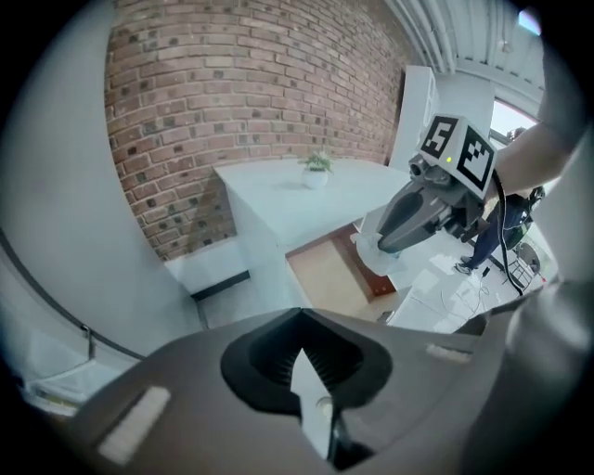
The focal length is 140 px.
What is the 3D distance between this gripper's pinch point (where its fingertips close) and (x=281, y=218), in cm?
14.1

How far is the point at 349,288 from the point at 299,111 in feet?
2.827

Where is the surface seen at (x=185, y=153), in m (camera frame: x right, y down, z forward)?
(-0.450, -0.345, 0.415)

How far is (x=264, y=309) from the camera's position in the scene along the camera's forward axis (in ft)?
2.601

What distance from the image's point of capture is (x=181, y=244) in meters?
0.592

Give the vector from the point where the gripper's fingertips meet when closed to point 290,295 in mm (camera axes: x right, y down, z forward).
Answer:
(-25, 88, 228)

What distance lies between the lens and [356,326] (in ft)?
0.223

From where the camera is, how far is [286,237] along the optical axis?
0.183 meters

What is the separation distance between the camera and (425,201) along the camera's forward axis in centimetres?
13.3

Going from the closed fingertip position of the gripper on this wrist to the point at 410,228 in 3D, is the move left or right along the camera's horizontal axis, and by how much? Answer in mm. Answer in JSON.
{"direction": "right", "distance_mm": 129}

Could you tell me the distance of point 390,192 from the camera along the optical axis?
15.24 inches

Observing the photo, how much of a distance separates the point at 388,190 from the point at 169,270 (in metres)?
1.037

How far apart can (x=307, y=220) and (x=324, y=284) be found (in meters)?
0.283

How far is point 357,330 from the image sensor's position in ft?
0.204

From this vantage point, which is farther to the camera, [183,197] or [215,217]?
[215,217]

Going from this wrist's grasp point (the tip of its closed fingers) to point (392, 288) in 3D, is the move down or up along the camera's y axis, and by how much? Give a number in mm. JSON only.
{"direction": "down", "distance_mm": 106}

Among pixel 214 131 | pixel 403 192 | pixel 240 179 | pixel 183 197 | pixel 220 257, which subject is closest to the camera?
pixel 403 192

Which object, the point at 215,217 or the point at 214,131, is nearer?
the point at 214,131

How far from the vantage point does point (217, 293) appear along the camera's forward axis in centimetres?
82.9

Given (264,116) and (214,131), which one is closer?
(214,131)

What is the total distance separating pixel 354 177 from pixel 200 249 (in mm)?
812

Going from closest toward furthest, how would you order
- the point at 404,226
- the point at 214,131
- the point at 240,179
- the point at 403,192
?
the point at 404,226 < the point at 403,192 < the point at 240,179 < the point at 214,131

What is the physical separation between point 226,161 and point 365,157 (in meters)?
1.151

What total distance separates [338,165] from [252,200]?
574 millimetres

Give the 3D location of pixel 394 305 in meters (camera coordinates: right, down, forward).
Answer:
(0.255, 0.174, 0.304)

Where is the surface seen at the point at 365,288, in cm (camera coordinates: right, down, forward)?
(23.9, 17.6, 45.4)

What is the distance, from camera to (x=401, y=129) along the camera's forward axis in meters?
1.015
